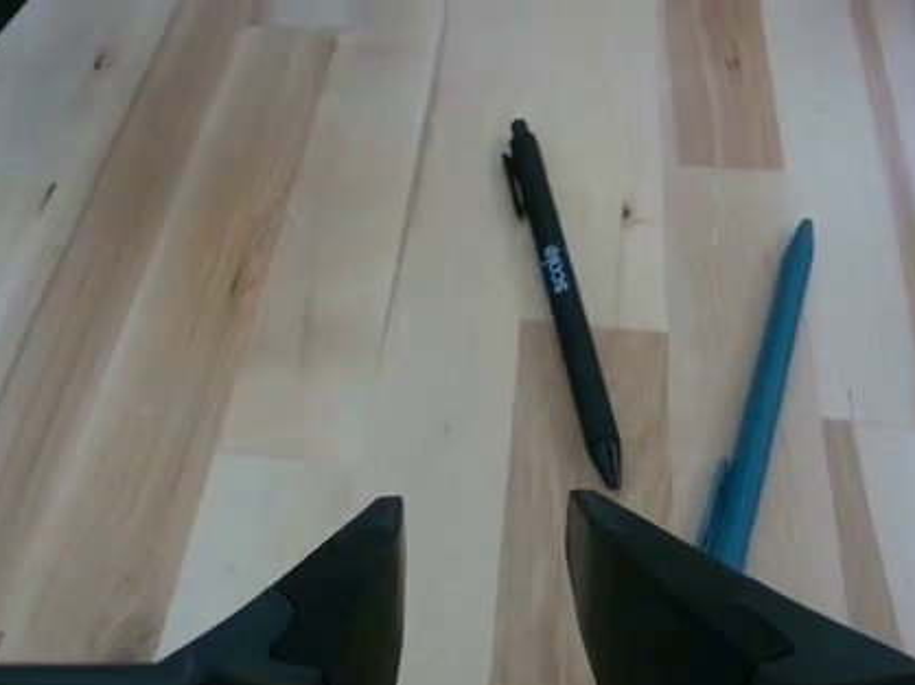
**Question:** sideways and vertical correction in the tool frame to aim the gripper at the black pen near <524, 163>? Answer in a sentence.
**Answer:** The alignment correction needed for the black pen near <524, 163> in the end effector's frame is 2.8 cm right and 4.9 cm up.

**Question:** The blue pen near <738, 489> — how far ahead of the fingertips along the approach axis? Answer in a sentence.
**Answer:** The approach depth from the fingertips to the blue pen near <738, 489> is about 7.8 cm.

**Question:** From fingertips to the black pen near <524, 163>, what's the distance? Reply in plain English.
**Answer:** Straight-line range from the fingertips to the black pen near <524, 163>: 18.2 cm.

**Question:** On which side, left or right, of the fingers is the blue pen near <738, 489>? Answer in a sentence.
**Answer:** Aligning the TCP with the blue pen near <738, 489> requires a shift to the right.

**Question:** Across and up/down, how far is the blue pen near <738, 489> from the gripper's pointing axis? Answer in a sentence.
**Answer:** The sideways and vertical offset from the gripper's axis to the blue pen near <738, 489> is 7.8 cm right and 3.4 cm down.

